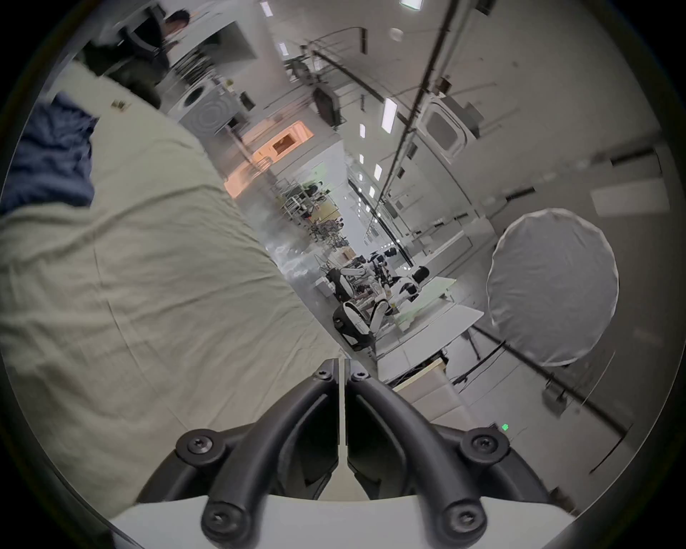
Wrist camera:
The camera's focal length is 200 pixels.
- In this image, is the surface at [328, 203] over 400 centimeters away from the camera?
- yep
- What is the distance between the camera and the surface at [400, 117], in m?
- around 3.764 meters
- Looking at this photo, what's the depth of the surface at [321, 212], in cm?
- around 673.0 centimeters
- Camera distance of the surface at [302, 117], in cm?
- around 583.5 centimeters
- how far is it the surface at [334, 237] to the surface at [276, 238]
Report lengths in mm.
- around 3833 millimeters
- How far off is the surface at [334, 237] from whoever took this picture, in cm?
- around 697.2 centimeters
